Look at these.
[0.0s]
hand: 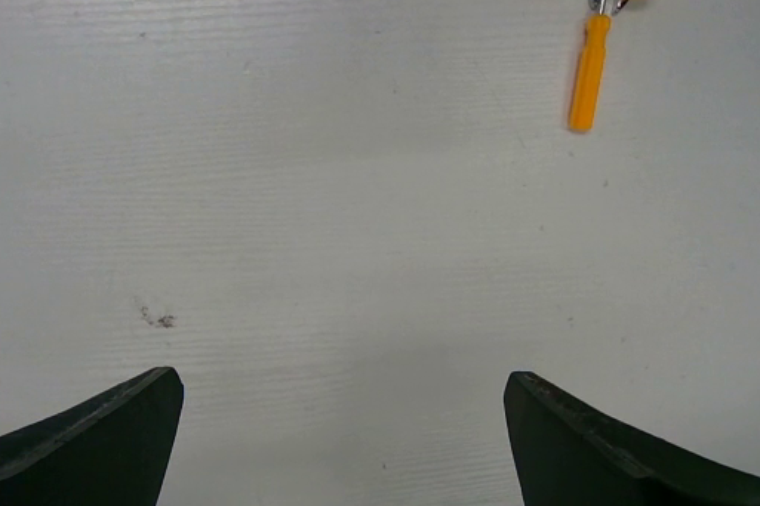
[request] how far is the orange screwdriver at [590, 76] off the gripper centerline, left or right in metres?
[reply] Around 0.111 m right.
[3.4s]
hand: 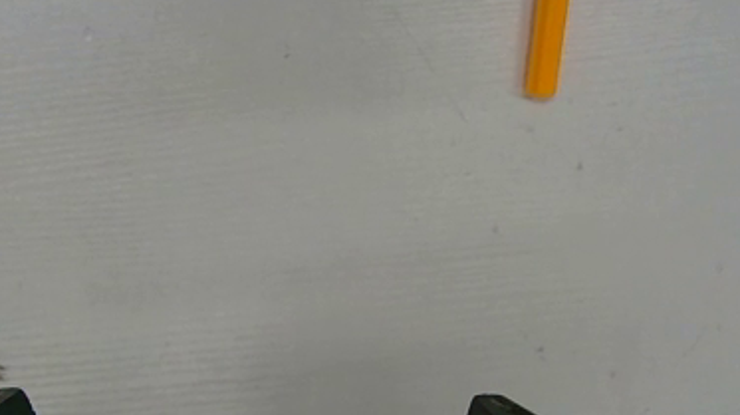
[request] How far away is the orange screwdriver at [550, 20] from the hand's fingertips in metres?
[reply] The gap is 0.195 m.
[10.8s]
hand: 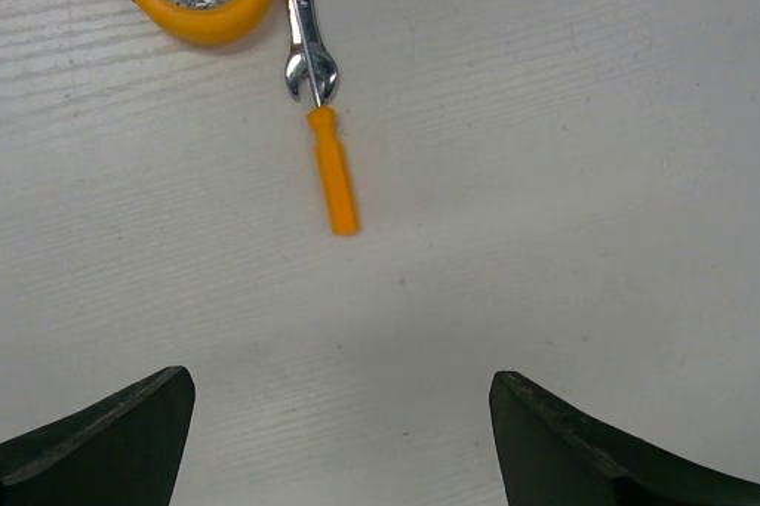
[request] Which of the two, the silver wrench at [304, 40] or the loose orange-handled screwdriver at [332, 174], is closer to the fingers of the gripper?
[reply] The loose orange-handled screwdriver.
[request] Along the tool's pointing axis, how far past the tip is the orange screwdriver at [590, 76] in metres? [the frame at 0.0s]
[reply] 0.175 m ahead.
